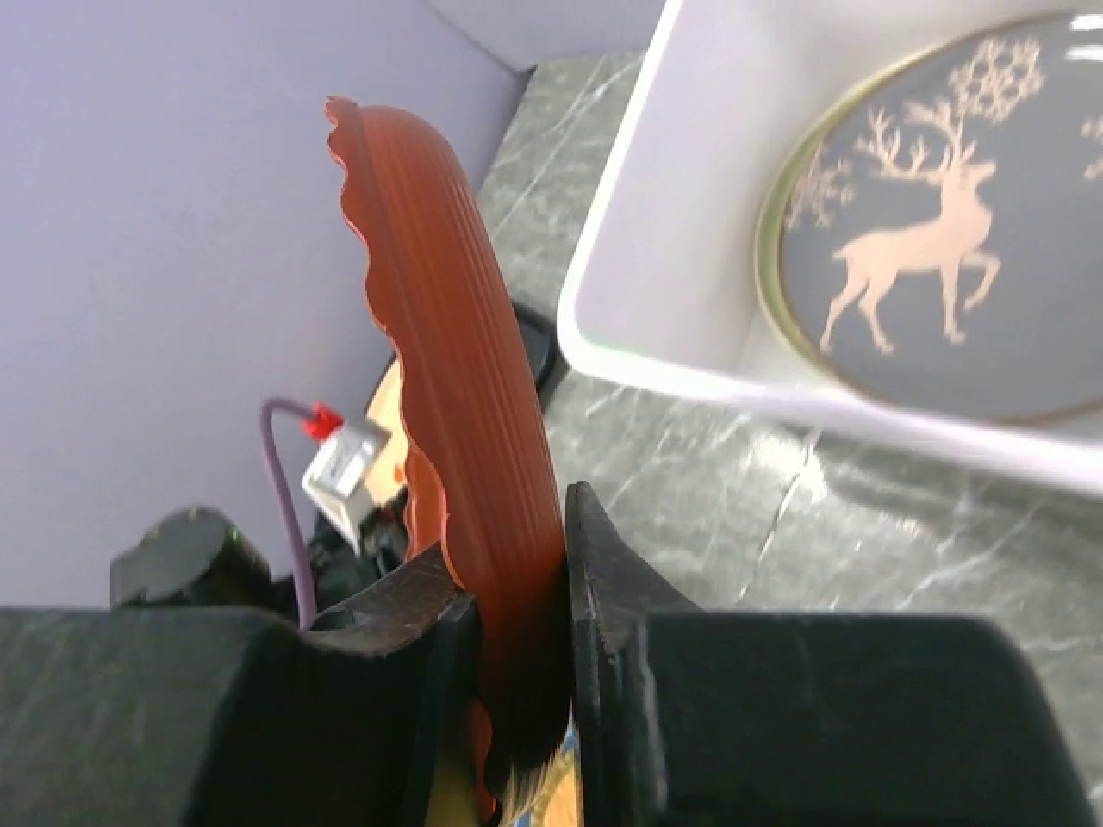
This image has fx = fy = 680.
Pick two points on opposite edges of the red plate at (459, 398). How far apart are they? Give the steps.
Real size ≈ 11.0 cm
Edges: (403, 110), (529, 768)
Apparent size = √((529 - 403)² + (768 - 110)²) = 670 px
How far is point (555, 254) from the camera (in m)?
0.65
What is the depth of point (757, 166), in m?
0.43
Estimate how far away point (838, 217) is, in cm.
38.5
